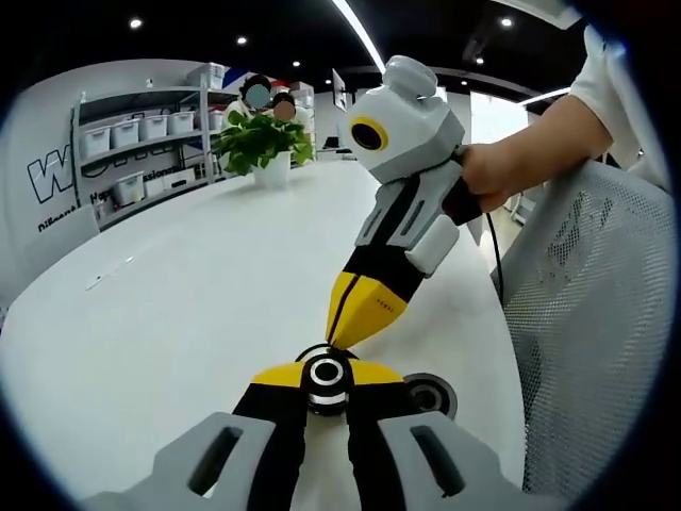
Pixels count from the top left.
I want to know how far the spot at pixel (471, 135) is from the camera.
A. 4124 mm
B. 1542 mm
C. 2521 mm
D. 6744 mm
A
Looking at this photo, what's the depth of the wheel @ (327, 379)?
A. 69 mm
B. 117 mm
B
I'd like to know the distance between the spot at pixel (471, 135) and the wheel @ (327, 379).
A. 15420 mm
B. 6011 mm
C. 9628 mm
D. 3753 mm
B
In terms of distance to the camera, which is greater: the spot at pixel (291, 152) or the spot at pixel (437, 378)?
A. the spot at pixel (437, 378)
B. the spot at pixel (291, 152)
B
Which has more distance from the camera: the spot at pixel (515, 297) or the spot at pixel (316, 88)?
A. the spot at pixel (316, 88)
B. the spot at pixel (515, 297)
A
